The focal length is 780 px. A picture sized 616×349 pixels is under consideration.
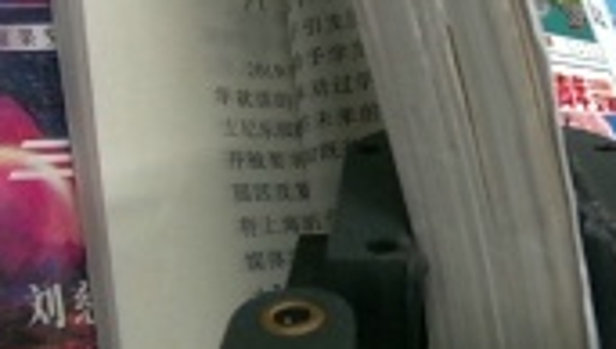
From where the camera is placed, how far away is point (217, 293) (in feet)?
0.32

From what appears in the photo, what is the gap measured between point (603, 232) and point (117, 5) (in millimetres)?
70

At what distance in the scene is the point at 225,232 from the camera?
9.6cm

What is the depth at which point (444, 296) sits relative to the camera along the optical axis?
7.7 centimetres

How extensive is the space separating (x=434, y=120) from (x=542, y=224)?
0.01 metres

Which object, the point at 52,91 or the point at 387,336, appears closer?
the point at 387,336

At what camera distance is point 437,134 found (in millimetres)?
78

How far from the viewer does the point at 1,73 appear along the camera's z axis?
0.11 metres

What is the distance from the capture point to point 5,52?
0.353 ft

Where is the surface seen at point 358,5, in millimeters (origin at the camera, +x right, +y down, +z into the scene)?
(6, -18, 84)

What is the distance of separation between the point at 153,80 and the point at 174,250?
2.3 centimetres

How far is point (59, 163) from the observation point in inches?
4.18

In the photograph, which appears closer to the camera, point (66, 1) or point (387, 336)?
point (387, 336)

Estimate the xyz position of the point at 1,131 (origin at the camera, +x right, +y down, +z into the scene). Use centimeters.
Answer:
(-3.8, -0.6, 10.4)

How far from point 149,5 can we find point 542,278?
0.06m

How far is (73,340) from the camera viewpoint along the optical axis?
99mm

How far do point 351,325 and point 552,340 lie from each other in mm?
19

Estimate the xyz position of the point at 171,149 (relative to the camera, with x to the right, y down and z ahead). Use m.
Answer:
(-0.016, -0.003, 0.096)

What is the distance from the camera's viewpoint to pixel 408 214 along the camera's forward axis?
0.263 ft
